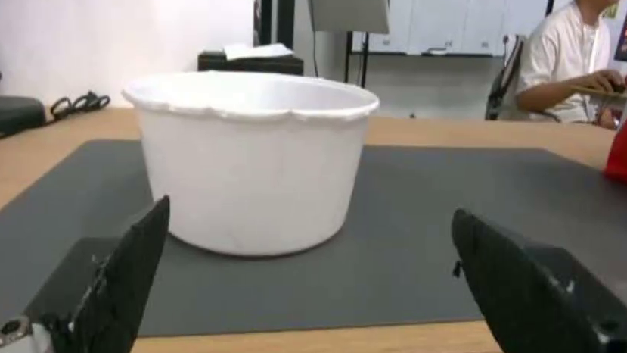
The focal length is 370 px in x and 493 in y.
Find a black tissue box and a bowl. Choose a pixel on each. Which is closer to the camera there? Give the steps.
Black tissue box: pixel (246, 60), depth ≈ 68.6 cm
Bowl: pixel (251, 159), depth ≈ 27.0 cm
Compare the depths: 27.0 < 68.6
Closer: bowl
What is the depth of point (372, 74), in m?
2.986
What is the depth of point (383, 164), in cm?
55.1
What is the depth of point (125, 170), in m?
0.464
